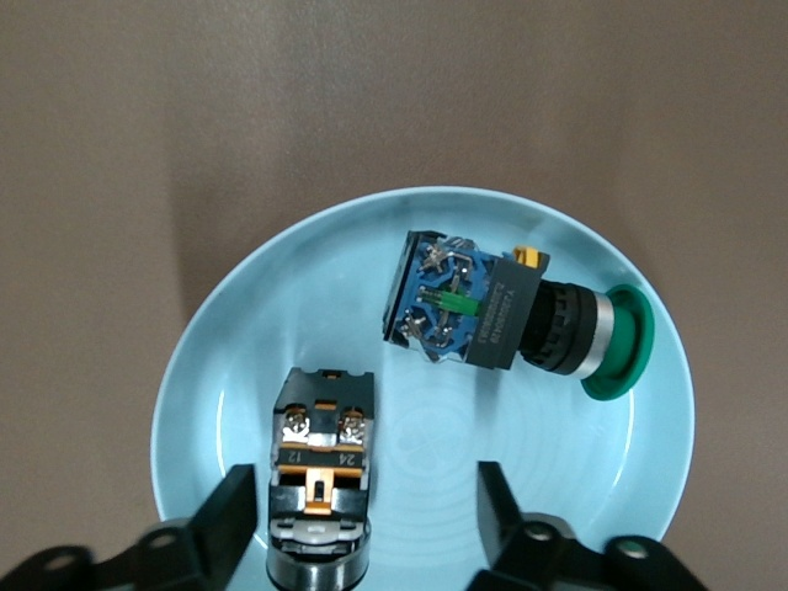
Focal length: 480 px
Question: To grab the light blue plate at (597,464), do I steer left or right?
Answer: right

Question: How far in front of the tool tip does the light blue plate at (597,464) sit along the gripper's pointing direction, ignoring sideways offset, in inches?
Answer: approximately 0.9 in

